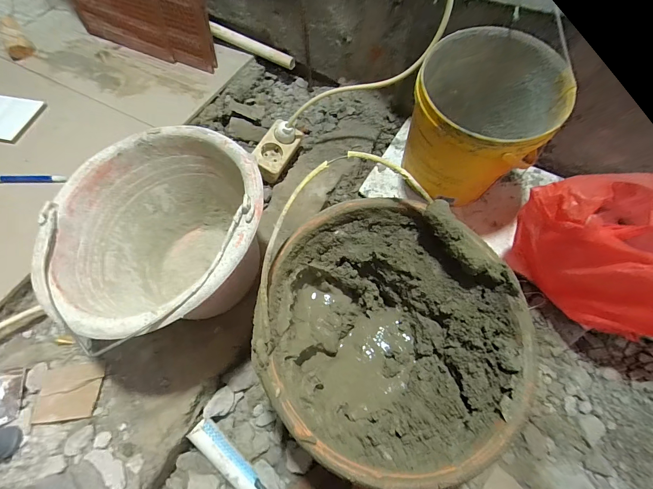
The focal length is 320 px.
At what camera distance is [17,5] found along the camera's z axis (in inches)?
28.23

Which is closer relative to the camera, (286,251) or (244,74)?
(286,251)

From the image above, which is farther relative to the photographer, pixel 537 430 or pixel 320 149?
pixel 320 149

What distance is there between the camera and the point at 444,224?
12.92 inches

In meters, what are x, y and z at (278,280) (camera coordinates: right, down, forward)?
(-0.053, 0.041, 0.358)

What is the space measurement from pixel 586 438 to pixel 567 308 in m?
0.19

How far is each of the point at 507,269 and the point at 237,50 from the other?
0.68 meters

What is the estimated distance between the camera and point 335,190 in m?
0.58

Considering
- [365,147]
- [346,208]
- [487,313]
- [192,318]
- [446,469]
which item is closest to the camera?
[446,469]

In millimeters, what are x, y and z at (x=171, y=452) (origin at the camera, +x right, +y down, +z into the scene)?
(-193, 259, 400)

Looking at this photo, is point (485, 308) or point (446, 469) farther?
point (485, 308)

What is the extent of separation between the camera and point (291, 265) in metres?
0.37

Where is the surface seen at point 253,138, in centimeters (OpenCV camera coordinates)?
(-14.4, -20.9, 63.5)

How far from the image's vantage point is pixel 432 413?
309mm

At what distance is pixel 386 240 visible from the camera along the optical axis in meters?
0.39

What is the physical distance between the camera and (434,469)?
27.0cm

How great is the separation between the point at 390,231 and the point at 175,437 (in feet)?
1.22

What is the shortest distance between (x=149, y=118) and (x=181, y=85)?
0.09m

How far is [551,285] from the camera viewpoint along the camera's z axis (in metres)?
0.45

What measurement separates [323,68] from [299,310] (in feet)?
1.64

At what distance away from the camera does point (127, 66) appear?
667 mm

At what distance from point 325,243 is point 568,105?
1.104ft

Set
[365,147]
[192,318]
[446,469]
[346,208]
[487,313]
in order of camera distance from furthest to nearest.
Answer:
[365,147] > [192,318] > [346,208] > [487,313] > [446,469]
